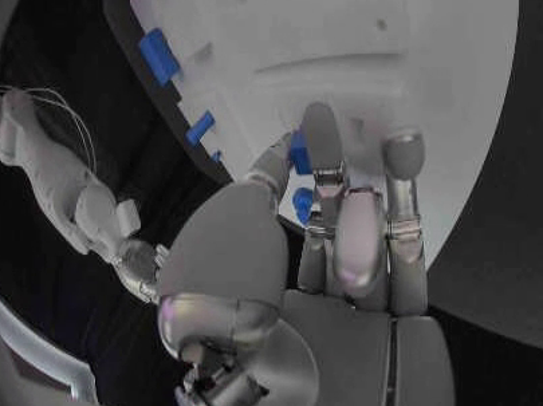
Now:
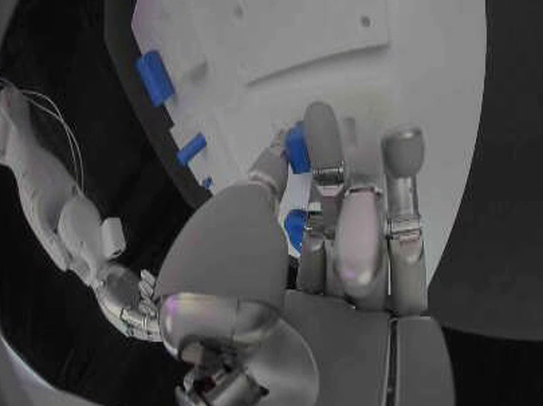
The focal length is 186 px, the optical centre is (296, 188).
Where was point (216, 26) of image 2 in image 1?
[219, 10]
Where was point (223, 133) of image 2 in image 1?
[231, 112]
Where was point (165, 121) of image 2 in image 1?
[173, 96]
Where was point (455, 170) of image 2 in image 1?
[462, 180]
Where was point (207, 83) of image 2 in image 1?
[213, 64]
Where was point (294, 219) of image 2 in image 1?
[302, 197]
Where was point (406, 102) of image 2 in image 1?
[419, 109]
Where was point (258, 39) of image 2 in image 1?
[263, 28]
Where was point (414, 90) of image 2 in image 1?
[429, 98]
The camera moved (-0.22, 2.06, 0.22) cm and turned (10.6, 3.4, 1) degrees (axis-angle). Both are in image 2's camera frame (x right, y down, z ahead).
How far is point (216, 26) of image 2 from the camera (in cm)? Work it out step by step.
Same point in image 1: (219, 10)
Lens distortion: too large to triangulate
Depth by eye ≈ 12.4 cm
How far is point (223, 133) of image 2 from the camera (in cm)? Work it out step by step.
Same point in image 1: (231, 112)
Lens distortion: too large to triangulate
Depth by eye ≈ 20.8 cm
